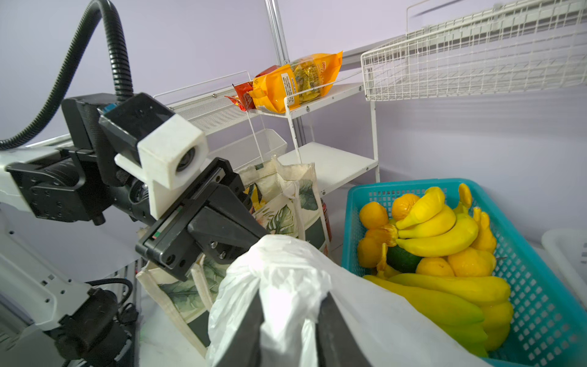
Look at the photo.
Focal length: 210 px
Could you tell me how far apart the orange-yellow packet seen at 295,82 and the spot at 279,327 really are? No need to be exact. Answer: 14 in
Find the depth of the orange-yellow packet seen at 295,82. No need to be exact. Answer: 15 in
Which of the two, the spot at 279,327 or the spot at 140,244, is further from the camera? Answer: The spot at 140,244
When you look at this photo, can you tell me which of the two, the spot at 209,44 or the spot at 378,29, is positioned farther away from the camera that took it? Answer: The spot at 209,44
